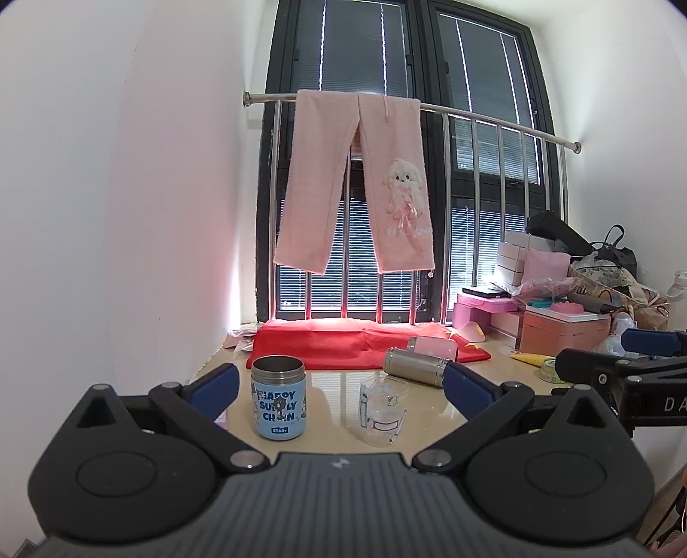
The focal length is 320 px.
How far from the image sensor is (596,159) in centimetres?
106.9

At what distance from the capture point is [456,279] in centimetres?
126.4

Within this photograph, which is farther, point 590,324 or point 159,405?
point 590,324

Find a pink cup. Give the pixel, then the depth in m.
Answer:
(432, 346), 0.723 m

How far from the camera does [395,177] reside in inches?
41.02

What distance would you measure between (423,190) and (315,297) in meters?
0.550

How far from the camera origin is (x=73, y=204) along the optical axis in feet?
0.833

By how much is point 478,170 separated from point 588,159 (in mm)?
652

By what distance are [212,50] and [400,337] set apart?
3.142 feet

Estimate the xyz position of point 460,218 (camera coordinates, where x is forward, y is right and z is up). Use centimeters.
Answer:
(123.2, 48.4, 28.3)

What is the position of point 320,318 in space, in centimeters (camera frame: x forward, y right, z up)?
(113.0, -7.6, -10.6)

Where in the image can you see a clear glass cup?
(383, 408)

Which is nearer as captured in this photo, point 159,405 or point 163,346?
point 159,405

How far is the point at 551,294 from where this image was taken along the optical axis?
784mm

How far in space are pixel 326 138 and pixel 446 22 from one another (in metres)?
1.056

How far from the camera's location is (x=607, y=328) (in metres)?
0.693

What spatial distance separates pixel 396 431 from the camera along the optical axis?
428mm

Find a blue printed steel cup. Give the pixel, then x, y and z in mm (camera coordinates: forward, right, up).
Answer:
(278, 404), at (421, -88, -161)

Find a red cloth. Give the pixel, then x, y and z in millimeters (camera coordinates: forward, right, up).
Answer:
(357, 344), at (893, 41, -156)

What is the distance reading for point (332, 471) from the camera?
0.056 meters

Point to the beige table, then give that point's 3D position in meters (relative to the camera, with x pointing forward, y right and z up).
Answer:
(331, 434), at (0.469, -0.017, -0.229)

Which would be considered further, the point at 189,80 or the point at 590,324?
the point at 590,324
